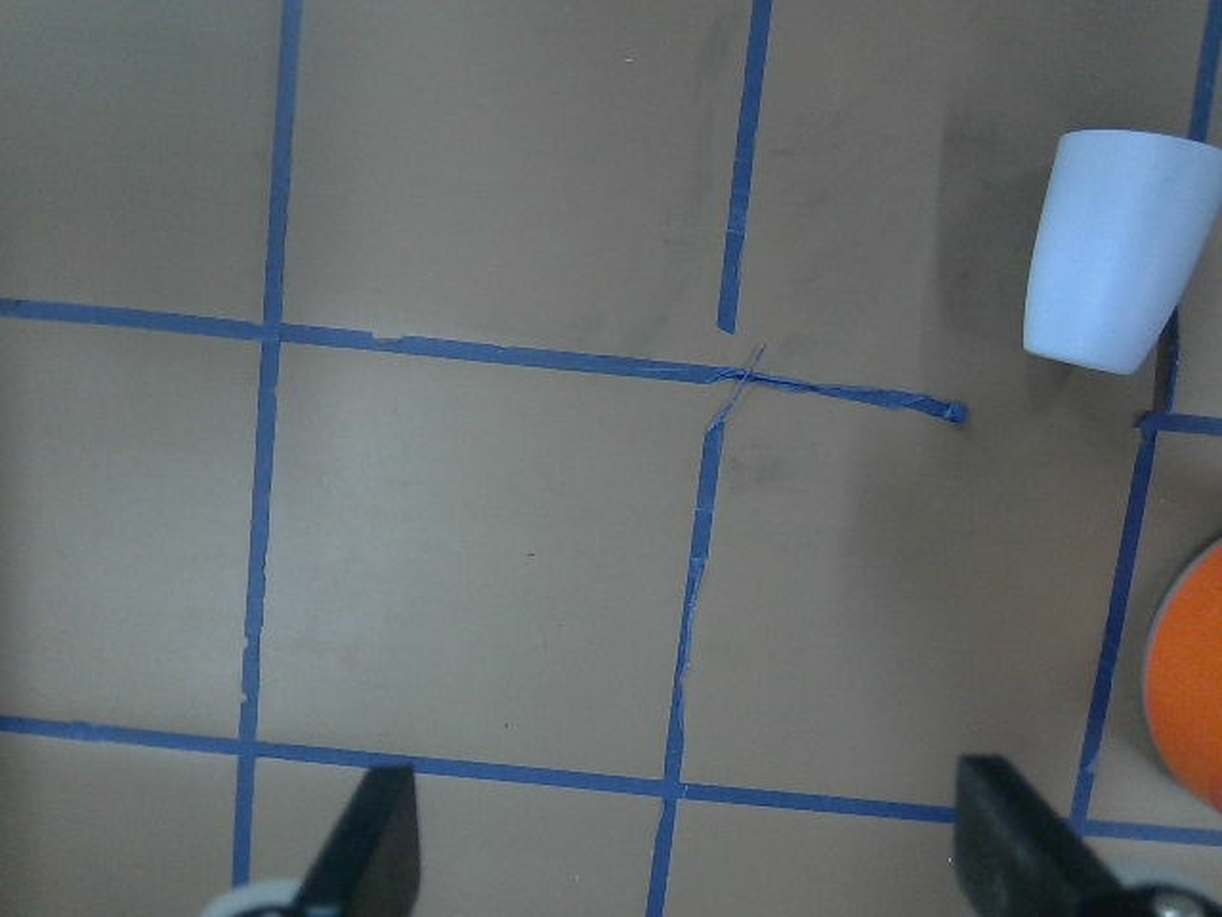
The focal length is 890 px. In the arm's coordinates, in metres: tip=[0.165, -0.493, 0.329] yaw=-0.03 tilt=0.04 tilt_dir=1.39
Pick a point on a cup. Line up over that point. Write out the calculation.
Cup: at (1114, 251)
Going straight down, the gripper lands at: (638, 529)
Offset right in the image ≈ 0.222 m
Offset up in the image ≈ 0.137 m
Image right, in the arm's axes = (cos(yaw), sin(yaw)) = (cos(-0.03), sin(-0.03)) = (1.000, -0.030)
Image up, in the arm's axes = (-sin(yaw), cos(yaw)) = (0.030, 1.000)
Move = offset right * image right + offset up * image up = 0.222 * (1.000, -0.030) + 0.137 * (0.030, 1.000) = (0.226, 0.130) m
New position = tip + move = (0.165, -0.493) + (0.226, 0.130) = (0.391, -0.363) m
Length of the move = sqrt(0.226^2 + 0.130^2) = 0.261 m
Lined up before moving (within 0.02 m)? 0.261 >= 0.02, so no
